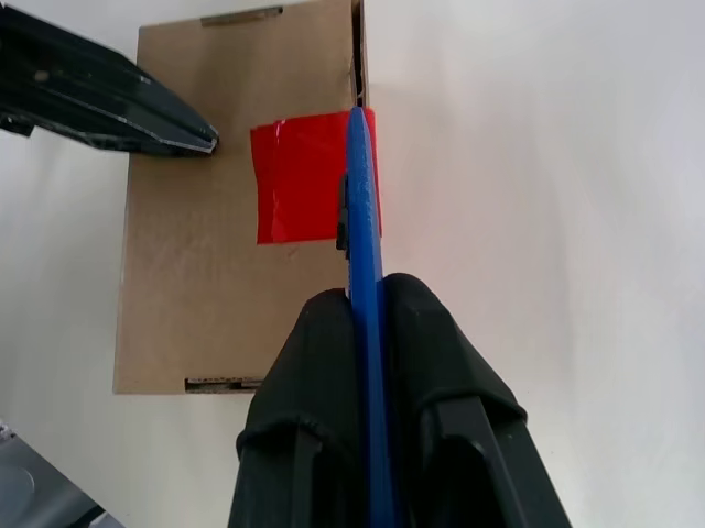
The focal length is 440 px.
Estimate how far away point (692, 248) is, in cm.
17.6
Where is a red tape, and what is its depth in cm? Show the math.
Pixel: (300, 151)
Edges: (299, 117), (306, 240)
Apparent size = √((306 − 299)² + (240 − 117)²) = 123 px
Real size ≈ 4.1 cm
Depth = focal length × real size ÷ apparent size = 440 × 4.1 ÷ 123 = 14.7 cm
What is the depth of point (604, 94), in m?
0.194
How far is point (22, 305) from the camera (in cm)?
23.2
